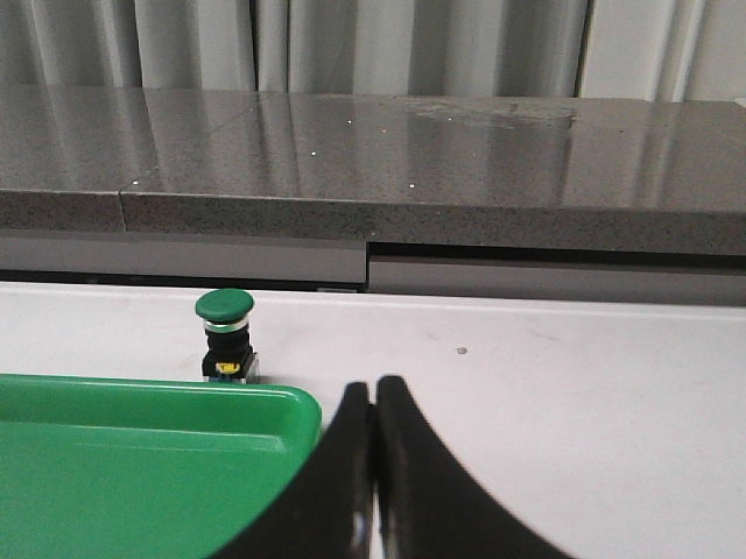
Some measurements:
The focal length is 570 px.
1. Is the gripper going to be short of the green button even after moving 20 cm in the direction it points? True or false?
true
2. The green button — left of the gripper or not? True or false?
true
